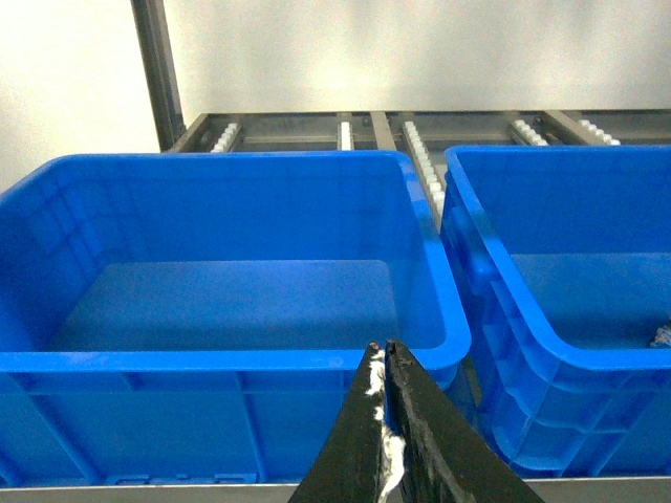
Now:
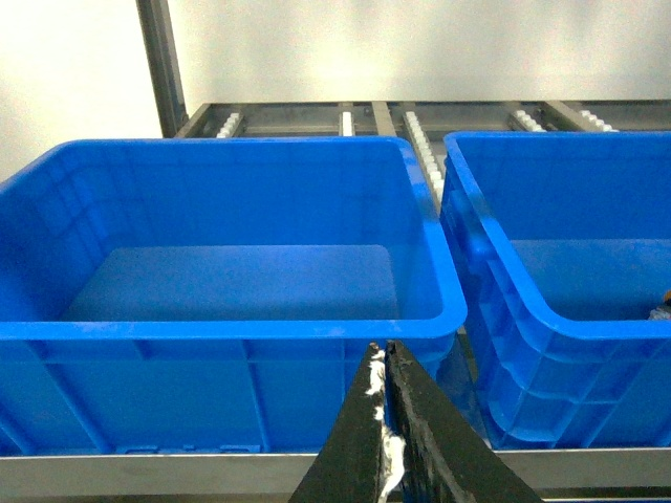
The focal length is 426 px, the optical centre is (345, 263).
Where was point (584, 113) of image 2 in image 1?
[584, 123]
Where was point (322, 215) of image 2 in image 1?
[320, 229]
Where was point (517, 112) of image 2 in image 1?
[516, 122]
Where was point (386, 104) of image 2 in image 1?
[384, 114]
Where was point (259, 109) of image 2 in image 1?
[257, 119]
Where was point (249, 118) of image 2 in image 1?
[247, 129]
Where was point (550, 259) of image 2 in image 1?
[553, 274]
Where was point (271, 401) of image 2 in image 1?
[267, 432]
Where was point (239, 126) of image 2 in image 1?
[237, 136]
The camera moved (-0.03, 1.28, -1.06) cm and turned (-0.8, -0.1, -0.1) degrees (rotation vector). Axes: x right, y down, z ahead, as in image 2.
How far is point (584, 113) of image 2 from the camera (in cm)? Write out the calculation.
Same point in image 1: (584, 123)
Lens distortion: small
Without the rotation = (584, 123) rotated by (0.8, 0.1, 0.1) degrees = (586, 117)
Parallax in y = 117 - 113 = 4 px, too small to triangulate
Estimated depth ~ 108.2 cm
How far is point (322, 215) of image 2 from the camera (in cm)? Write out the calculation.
Same point in image 1: (320, 229)
Lens distortion: small
Without the rotation = (320, 229) rotated by (0.8, 0.1, 0.1) degrees = (321, 223)
Parallax in y = 223 - 215 = 8 px, too small to triangulate
Estimated depth ~ 57.0 cm
